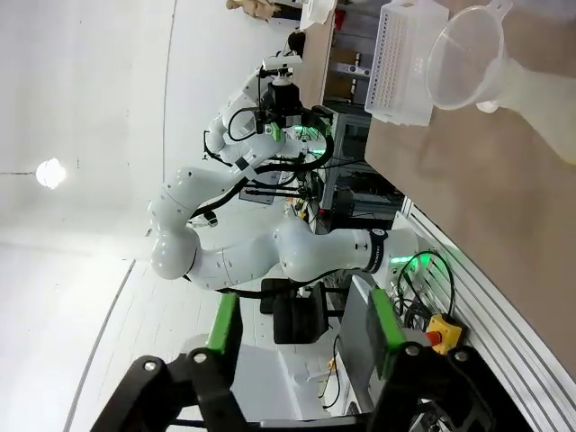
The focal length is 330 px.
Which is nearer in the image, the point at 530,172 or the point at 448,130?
the point at 530,172

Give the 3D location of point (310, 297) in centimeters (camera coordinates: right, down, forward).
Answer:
(19.7, 71.5, 292.3)

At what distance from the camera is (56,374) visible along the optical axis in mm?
1812

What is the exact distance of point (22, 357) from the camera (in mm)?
1797

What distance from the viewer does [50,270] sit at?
9.022 feet

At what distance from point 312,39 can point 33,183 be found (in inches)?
164.34

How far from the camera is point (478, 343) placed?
58.6cm

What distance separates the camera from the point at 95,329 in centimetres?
233.0

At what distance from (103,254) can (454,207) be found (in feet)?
11.735

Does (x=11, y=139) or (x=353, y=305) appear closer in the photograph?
(x=353, y=305)

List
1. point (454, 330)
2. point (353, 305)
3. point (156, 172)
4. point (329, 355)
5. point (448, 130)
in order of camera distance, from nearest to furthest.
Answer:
1. point (448, 130)
2. point (454, 330)
3. point (353, 305)
4. point (329, 355)
5. point (156, 172)

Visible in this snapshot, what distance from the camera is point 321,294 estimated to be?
2885 mm

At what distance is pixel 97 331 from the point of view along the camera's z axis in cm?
231.5

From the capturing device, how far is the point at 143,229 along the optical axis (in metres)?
3.793

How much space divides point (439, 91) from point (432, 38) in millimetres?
346

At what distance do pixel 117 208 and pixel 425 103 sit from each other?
169.66 inches

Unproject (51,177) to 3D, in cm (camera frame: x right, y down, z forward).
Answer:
(-259.8, -45.7, 289.2)

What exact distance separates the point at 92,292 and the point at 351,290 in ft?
8.619

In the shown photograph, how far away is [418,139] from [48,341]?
9.555ft

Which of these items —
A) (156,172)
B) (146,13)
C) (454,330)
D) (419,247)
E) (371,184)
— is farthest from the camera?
(156,172)

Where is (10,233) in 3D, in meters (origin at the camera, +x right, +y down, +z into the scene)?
(-3.522, 0.180, 3.038)

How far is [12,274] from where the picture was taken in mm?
2499

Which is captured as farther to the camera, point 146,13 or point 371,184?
point 146,13
